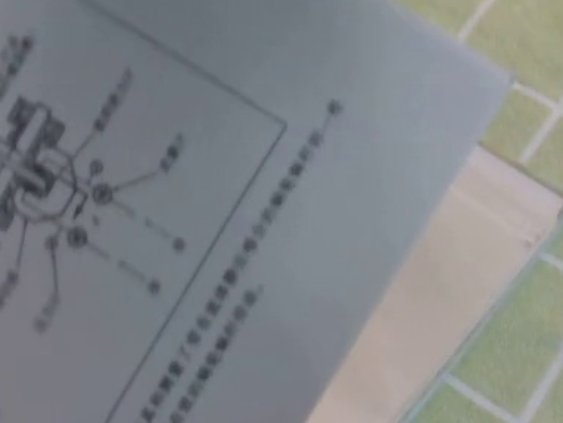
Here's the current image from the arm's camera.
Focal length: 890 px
Question: Depth to the spot at (277, 217), please. Report lengths in centimeters. Answer in JSON.
Answer: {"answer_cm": 17.2}

Question: From the camera, how far is the spot at (462, 9)? Report lengths in centimeters. Answer in JSON.
Answer: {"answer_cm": 33.8}

Question: What is the depth value of the spot at (299, 235)? Report lengths in centimeters. Answer in JSON.
Answer: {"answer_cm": 17.1}

